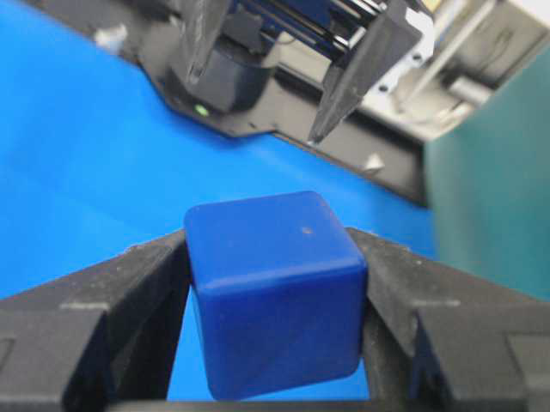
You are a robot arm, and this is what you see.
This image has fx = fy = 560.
Check: the block at pixel (275, 293) nearer than 6 inches to camera? yep
What is the depth value of the spot at (30, 46), in inches? Just the number. 23.7
Let me know the depth of the spot at (97, 360). Answer in inches. Just the number. 3.4
Can you tell how far the spot at (400, 369) is from the camera, in inches? Just the number. 4.6
Looking at this photo, is the spot at (30, 58) or the spot at (253, 391) farther from where the picture was taken? spot at (30, 58)
